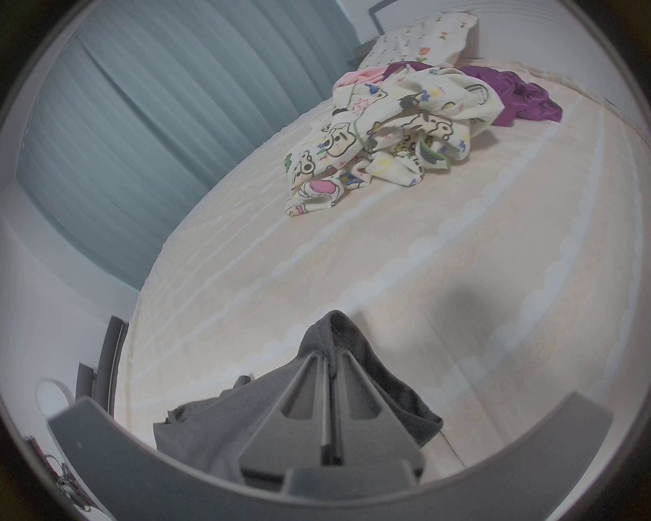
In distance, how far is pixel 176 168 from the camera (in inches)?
39.58

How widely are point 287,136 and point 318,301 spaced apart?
28.55 inches

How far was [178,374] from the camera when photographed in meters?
0.182

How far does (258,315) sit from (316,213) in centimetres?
12.9

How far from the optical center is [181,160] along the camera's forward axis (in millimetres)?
985

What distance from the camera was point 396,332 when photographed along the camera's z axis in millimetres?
98

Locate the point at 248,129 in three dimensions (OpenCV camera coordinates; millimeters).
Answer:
(-560, -957, 1033)

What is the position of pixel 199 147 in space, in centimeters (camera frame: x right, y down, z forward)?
(-92.8, -83.9, 98.4)

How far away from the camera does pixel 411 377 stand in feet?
0.265

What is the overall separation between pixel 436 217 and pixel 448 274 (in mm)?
50

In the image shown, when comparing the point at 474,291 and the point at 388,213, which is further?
the point at 388,213

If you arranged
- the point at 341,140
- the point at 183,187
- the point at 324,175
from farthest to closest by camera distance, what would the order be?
the point at 183,187 → the point at 324,175 → the point at 341,140

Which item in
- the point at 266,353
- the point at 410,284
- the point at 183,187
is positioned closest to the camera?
the point at 410,284

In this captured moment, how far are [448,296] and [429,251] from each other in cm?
3.5

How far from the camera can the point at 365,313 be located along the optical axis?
0.375 feet

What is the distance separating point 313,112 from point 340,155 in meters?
0.840

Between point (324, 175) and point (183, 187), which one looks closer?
point (324, 175)

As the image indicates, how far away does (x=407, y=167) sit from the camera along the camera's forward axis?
0.497 feet

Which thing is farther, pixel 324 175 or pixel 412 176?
pixel 324 175

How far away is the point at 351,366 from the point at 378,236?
103 millimetres

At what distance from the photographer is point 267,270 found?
193 millimetres

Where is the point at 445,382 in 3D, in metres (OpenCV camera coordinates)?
(0.064, 0.064, 0.071)

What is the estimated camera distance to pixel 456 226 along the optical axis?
0.111 metres
